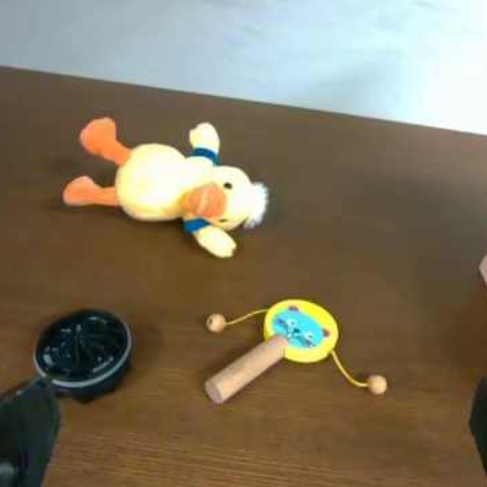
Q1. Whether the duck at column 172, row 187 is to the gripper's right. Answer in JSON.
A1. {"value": false}

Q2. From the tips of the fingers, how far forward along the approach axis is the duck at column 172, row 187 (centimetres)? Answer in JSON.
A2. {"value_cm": 25.2}

